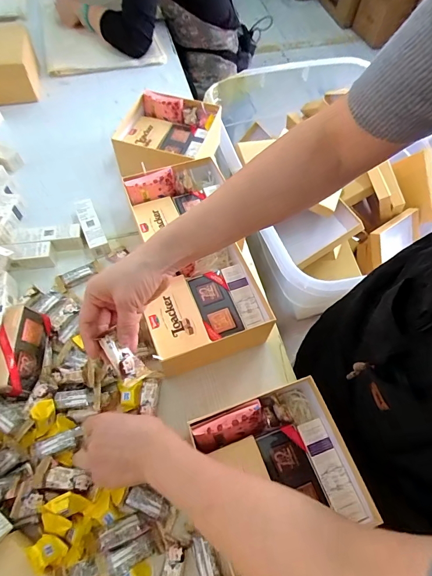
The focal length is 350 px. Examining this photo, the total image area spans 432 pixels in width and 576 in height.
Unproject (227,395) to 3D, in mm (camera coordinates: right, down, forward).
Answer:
(18, 161, 517)

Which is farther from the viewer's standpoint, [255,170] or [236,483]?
[255,170]

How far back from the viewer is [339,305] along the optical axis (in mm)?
632

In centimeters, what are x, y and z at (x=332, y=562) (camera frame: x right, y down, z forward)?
(6.9, 16.3, 20.5)

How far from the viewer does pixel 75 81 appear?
0.888 metres

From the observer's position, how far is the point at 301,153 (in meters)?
0.326

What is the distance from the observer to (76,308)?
554mm

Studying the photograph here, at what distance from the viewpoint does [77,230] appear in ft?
1.982

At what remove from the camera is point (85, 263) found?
0.623 m

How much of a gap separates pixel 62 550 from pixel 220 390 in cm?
26.4

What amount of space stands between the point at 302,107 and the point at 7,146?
0.798 m

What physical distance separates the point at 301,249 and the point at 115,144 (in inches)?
16.36

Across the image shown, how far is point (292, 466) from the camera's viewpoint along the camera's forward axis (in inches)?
16.44

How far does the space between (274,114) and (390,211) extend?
0.481 m

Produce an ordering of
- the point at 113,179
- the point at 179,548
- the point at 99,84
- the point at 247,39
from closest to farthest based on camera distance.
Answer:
the point at 179,548
the point at 113,179
the point at 99,84
the point at 247,39

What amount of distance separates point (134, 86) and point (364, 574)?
1.007 m

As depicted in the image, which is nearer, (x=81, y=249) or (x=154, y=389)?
(x=154, y=389)

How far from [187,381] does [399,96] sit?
1.421ft

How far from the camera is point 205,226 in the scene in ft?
1.166

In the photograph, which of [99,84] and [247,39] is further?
[247,39]

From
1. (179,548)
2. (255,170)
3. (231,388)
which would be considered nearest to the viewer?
(255,170)

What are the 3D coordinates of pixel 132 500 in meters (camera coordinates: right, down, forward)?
(-0.102, 0.260, 0.423)

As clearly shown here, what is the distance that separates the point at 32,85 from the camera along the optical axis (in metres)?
0.831
